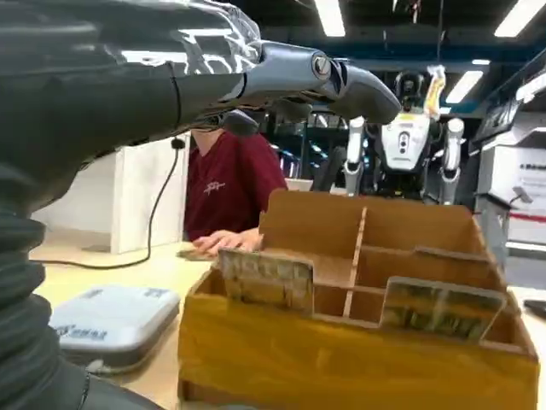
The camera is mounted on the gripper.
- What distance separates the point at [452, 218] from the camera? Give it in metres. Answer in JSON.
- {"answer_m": 0.322}
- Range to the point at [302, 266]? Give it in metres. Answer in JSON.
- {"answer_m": 0.193}
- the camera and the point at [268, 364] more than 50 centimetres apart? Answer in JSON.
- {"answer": false}
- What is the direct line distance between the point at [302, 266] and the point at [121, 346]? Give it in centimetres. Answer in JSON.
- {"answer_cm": 15.2}
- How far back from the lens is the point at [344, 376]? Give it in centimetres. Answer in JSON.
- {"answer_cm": 20.5}
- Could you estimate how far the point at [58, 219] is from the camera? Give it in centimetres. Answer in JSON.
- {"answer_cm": 86.5}
